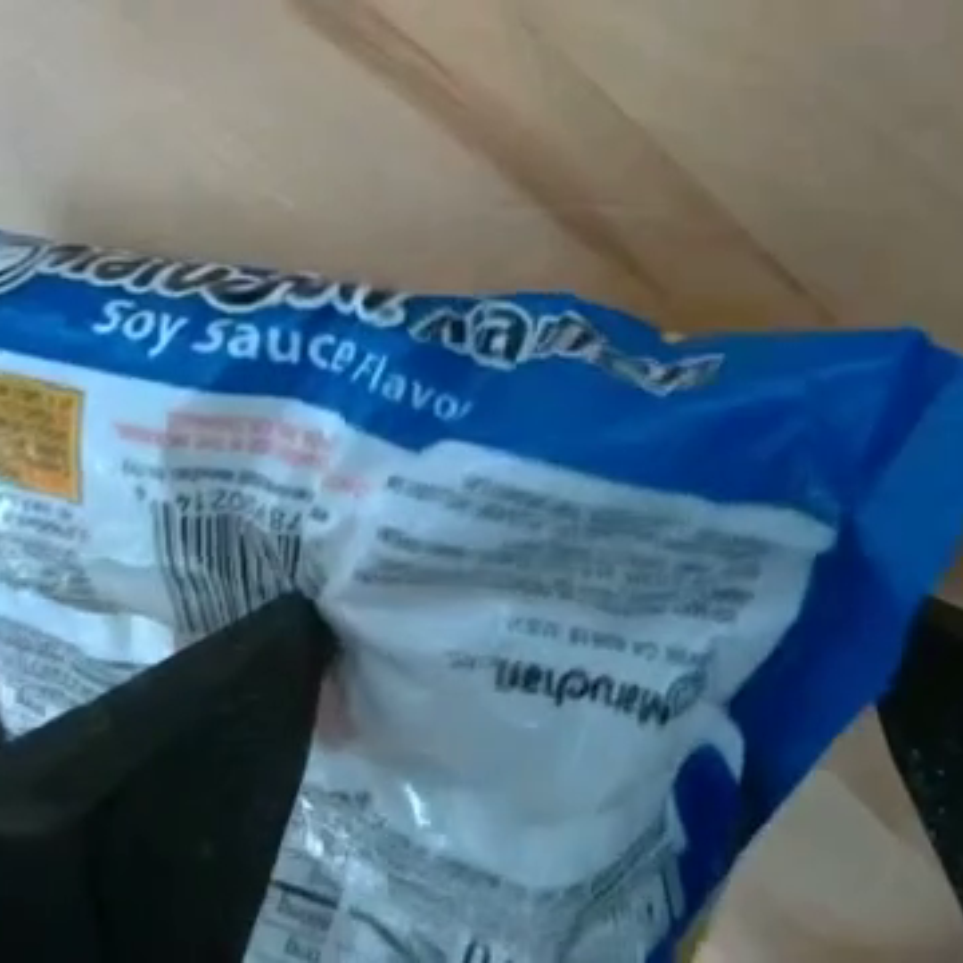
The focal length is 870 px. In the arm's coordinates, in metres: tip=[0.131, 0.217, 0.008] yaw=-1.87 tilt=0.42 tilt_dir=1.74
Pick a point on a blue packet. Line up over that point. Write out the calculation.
Blue packet: at (466, 589)
Going straight down, the gripper lands at: (603, 629)
Gap right in the image ~ -0.009 m
Gap up in the image ~ 0.017 m
Image right, in the arm's axes = (cos(yaw), sin(yaw)) = (cos(-1.87), sin(-1.87)) = (-0.295, -0.956)
Image up, in the arm's axes = (-sin(yaw), cos(yaw)) = (0.956, -0.295)
Move = gap right * image right + gap up * image up = -0.009 * (-0.295, -0.956) + 0.017 * (0.956, -0.295) = (0.019, 0.004) m
New position = tip + move = (0.131, 0.217) + (0.019, 0.004) = (0.150, 0.221) m
Distance to move = sqrt(0.019**2 + 0.004**2) = 0.019 m
Lined up before the move (within 0.02 m)? 0.019 < 0.02, so yes
